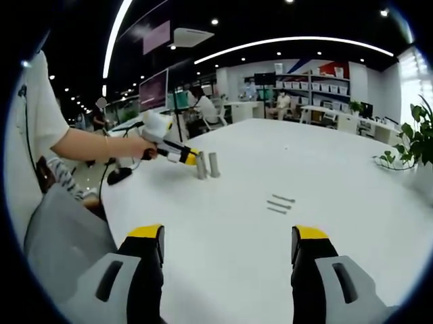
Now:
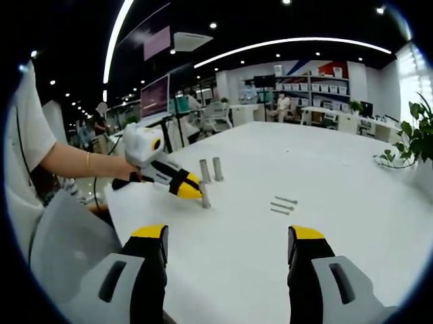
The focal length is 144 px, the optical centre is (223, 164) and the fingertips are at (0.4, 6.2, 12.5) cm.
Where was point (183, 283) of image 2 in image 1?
[181, 281]
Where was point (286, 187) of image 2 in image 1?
[283, 186]
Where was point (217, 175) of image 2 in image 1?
[213, 171]
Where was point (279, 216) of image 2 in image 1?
[276, 215]
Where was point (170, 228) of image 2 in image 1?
[166, 228]
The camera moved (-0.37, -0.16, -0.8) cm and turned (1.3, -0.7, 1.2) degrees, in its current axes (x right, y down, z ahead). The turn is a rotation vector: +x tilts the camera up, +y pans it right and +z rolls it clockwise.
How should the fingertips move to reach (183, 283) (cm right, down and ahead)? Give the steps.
Same point in image 1: (181, 281)
Lens distortion: too large to triangulate
Estimated depth: about 14.4 cm
Right of the camera: about -5.8 cm
Down from the camera: about 16.8 cm
From the fingertips = (right, down, depth) - fingertips = (-5.8, 16.8, 14.4) - (0.4, 6.2, 12.5) = (-6.2, 10.6, 1.9) cm
Would closing now pinch that exact spot? no
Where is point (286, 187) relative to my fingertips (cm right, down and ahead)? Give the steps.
Same point in image 1: (283, 186)
Lens distortion: small
Without the rotation = (283, 186) rotated by (-1.3, 0.7, -1.2) degrees = (286, 188)
Disparity in y = 188 - 187 = 1 px, too small to triangulate
Estimated depth: about 32.4 cm
Right of the camera: about 15.3 cm
Down from the camera: about 5.6 cm
From the fingertips = (right, down, depth) - fingertips = (15.3, 5.6, 32.4) - (0.4, 6.2, 12.5) = (14.9, -0.6, 19.9) cm
Would closing now pinch that exact spot? no
